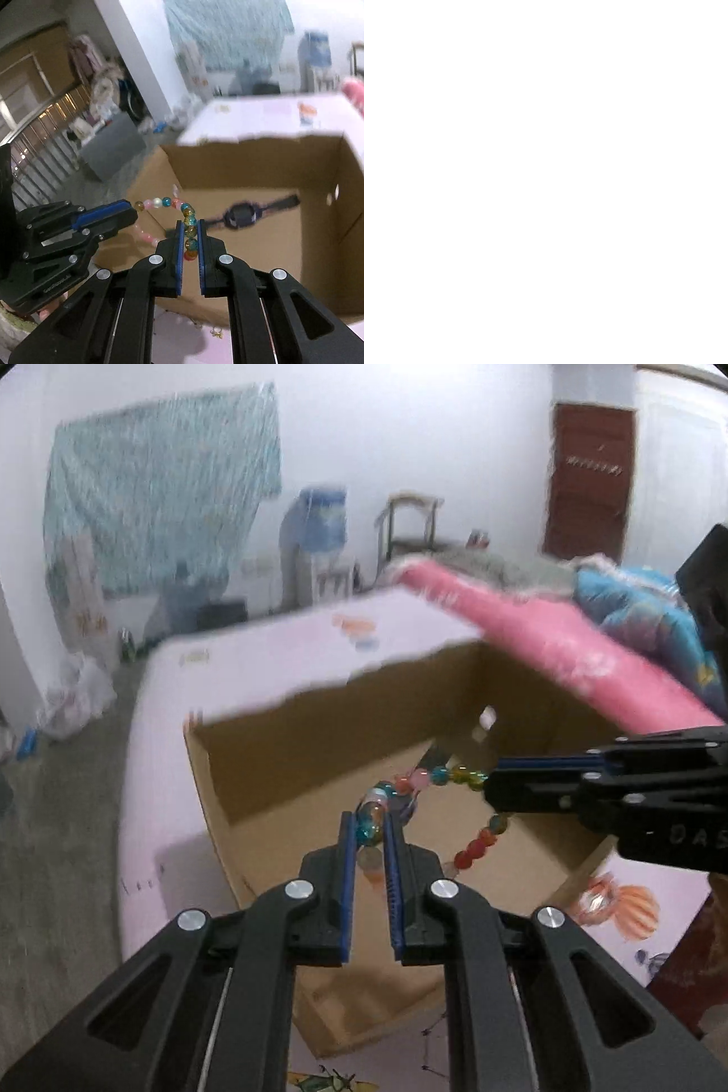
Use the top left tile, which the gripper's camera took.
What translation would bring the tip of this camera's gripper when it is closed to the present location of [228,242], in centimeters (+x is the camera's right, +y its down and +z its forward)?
(5.8, 5.0, 10.6)

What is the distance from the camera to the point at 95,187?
56.05 inches

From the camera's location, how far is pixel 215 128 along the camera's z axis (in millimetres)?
451

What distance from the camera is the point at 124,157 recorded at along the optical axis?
5.058 feet

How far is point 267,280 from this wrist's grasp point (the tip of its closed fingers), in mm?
72

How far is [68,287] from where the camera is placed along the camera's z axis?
0.071 meters

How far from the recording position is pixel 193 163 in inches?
11.77

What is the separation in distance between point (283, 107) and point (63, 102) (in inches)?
103.07

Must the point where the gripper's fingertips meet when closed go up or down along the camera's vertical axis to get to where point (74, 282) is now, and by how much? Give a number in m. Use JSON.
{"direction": "down", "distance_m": 0.021}

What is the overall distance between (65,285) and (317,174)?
0.334m

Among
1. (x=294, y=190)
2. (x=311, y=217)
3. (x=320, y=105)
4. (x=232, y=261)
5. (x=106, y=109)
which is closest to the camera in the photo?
(x=232, y=261)

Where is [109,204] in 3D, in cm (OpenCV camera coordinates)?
(-6.4, 2.0, 14.2)

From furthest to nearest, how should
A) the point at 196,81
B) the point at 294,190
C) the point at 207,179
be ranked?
the point at 196,81 → the point at 207,179 → the point at 294,190

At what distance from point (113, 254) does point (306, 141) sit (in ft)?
0.971

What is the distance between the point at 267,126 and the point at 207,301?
405mm

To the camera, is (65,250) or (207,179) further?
(207,179)

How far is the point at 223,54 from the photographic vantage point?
1429 mm

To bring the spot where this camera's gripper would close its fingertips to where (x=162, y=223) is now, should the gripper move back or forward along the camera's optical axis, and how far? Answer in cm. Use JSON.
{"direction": "forward", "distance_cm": 12.4}

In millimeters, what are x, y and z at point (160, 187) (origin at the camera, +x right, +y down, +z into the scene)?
(-36, 9, 283)

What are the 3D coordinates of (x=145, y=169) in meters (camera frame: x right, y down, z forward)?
(-0.056, -0.019, 0.254)

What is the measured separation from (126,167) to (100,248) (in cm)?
131.1

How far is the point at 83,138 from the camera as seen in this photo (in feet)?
4.031

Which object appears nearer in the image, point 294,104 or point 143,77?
point 294,104

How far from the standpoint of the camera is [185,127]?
150.5 cm

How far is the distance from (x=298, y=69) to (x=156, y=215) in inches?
77.64

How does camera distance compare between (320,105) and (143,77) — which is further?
(143,77)

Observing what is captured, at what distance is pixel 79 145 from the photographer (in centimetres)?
124.2
